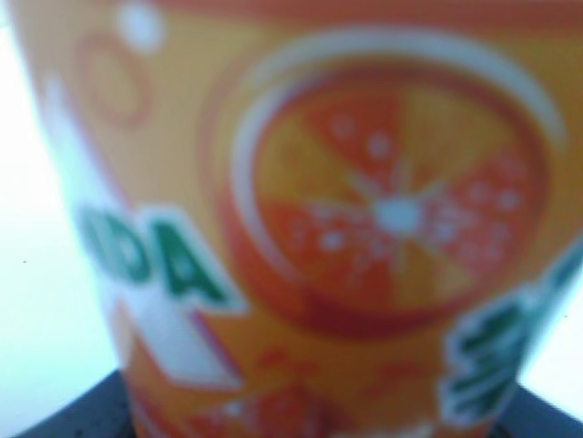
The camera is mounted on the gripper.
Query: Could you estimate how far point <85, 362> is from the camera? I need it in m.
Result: approx. 0.184 m
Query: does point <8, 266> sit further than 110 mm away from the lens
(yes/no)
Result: yes
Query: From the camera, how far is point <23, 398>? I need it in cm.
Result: approx. 17.0 cm
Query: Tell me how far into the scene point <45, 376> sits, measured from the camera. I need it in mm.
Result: approx. 178 mm
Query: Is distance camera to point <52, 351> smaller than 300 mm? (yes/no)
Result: yes
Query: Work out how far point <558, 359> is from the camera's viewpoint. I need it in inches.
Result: approx. 7.1 in
